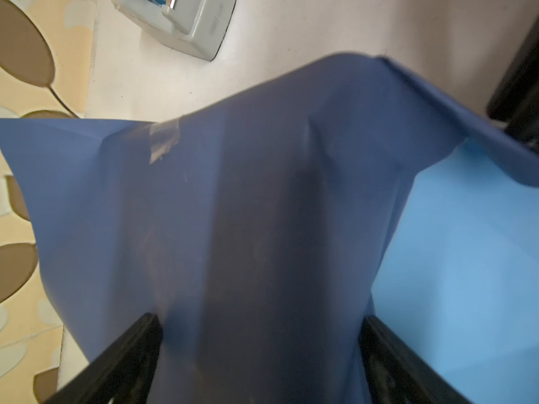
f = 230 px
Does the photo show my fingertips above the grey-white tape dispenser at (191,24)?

No.

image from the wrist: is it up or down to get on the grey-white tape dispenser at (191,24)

Up.

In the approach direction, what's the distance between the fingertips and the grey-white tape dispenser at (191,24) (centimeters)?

14.6 cm.

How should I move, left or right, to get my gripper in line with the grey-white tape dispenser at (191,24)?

Left.

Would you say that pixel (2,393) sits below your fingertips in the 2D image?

Yes.

